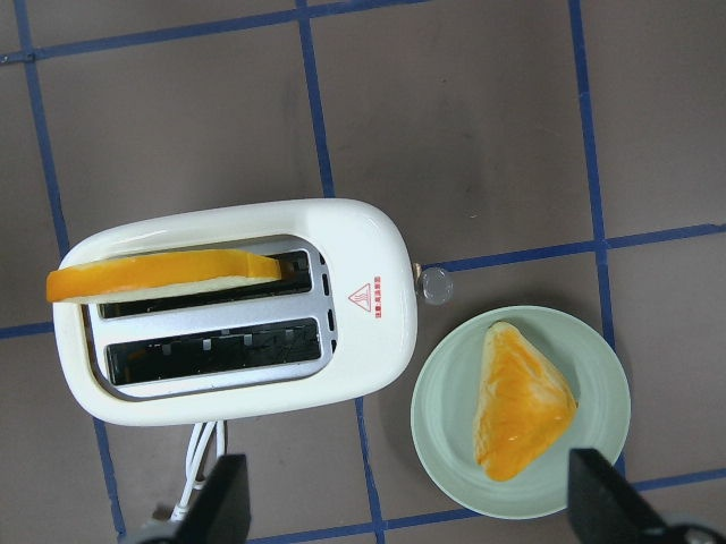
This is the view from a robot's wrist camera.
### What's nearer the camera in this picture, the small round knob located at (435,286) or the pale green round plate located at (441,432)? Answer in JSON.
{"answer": "small round knob"}

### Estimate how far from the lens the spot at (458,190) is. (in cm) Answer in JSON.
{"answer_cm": 48}

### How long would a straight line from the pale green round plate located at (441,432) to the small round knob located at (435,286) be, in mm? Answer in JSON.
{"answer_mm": 210}

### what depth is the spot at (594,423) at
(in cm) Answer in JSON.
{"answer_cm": 49}

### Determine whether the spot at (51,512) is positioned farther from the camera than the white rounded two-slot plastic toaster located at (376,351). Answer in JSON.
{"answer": true}

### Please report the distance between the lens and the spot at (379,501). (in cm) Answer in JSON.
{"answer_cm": 50}

